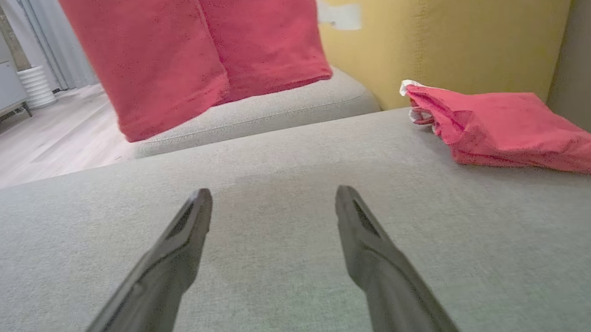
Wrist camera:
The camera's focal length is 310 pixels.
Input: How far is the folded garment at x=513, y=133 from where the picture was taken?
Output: Approximately 295 mm.
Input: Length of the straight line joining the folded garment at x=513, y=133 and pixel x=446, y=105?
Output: Approximately 63 mm.
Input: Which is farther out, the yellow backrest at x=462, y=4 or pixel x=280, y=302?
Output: The yellow backrest at x=462, y=4.
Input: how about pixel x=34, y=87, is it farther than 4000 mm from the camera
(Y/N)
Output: N.
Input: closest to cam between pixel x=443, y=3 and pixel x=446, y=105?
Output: Pixel x=446, y=105.
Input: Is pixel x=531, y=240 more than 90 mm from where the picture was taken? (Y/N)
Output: Y.
